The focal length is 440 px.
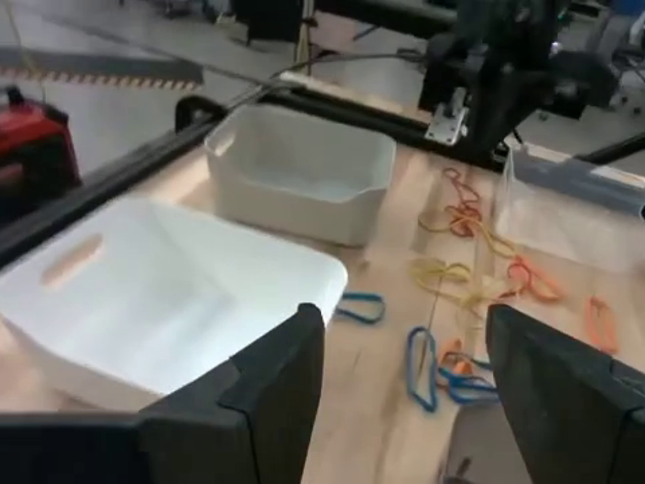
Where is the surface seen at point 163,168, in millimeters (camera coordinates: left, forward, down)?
(194, 558, -90)

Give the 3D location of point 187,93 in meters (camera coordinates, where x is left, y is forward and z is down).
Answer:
(0.861, 2.910, -0.957)

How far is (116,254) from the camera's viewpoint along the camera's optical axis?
36.7cm

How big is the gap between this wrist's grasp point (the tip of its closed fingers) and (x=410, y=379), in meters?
0.268

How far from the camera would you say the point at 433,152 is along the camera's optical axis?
2.322 feet

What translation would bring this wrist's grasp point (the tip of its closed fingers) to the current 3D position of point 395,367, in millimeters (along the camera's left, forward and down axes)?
(-41, 255, 86)

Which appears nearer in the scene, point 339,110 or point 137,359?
point 137,359

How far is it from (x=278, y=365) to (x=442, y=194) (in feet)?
1.865

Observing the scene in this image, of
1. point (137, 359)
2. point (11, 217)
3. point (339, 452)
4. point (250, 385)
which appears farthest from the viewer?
point (11, 217)

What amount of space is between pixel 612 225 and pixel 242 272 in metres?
0.428

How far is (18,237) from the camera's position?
40.9 cm

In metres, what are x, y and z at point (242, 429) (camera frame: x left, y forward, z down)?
(0.010, 0.057, 0.024)

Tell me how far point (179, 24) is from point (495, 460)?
177.18 inches

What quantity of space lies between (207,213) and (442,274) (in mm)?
269

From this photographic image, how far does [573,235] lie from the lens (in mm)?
507

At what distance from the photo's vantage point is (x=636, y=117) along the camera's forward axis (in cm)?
361.4

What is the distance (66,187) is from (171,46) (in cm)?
227.1

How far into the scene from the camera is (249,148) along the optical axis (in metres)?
0.563

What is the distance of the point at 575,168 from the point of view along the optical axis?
24.87 inches

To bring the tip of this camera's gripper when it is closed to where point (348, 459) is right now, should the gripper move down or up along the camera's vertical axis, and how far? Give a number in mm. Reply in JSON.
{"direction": "down", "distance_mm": 130}

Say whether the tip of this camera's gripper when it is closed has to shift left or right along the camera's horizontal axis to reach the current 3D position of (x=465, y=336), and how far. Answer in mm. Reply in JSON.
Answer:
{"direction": "right", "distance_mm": 114}

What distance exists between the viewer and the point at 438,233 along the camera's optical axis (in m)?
0.528

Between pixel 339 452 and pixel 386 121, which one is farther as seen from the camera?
pixel 386 121

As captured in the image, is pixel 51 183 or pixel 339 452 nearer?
pixel 339 452

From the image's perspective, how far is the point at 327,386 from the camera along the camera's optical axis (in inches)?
13.46

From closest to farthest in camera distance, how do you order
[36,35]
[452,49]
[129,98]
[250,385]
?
[250,385]
[452,49]
[129,98]
[36,35]

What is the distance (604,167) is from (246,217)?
0.537 meters
